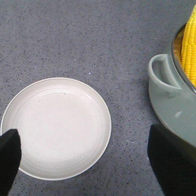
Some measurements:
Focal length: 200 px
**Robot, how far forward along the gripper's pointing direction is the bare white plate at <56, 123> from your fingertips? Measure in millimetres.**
230 millimetres

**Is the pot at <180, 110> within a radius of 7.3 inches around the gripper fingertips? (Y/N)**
N

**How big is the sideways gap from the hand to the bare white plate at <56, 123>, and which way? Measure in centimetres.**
left 4.8 centimetres

